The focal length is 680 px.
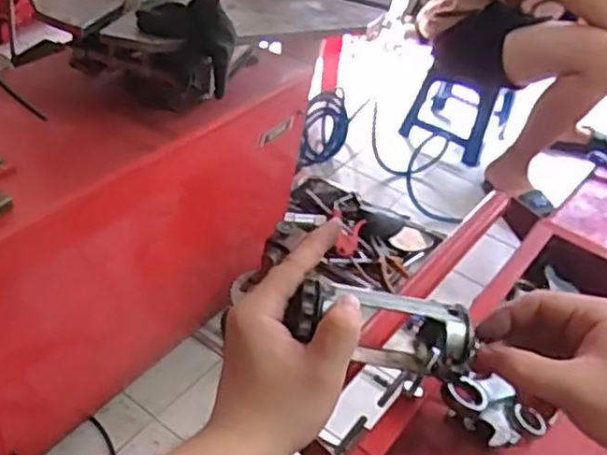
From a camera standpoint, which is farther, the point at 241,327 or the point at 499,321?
the point at 499,321

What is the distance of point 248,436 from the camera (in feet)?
1.278

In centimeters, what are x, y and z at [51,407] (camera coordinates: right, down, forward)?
(-52.3, 37.7, 137.1)

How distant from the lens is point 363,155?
217.6 centimetres

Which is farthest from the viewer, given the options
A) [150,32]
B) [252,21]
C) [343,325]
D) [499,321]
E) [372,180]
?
[372,180]

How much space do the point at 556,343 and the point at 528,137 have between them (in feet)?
5.255

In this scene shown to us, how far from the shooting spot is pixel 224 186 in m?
1.400

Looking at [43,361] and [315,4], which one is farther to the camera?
[43,361]

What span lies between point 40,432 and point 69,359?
16.1 centimetres

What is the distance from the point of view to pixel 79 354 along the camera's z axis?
139.4 cm

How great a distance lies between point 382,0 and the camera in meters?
1.174

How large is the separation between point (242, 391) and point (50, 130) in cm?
85.1

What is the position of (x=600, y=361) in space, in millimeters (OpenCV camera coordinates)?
(166, 76, 413)

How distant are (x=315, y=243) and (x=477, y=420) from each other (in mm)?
198

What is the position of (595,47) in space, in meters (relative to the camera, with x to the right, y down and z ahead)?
(0.685, -0.429, 1.735)

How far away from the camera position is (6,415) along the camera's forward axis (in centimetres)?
130.8

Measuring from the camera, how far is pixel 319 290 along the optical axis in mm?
430

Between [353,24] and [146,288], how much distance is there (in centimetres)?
72.2

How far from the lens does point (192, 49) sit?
915 millimetres

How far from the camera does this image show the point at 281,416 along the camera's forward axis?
396mm

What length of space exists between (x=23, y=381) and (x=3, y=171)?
23.58 inches

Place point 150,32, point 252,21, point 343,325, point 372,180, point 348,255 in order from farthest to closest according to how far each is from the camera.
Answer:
1. point 372,180
2. point 348,255
3. point 252,21
4. point 150,32
5. point 343,325

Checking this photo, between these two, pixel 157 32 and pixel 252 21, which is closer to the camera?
pixel 157 32
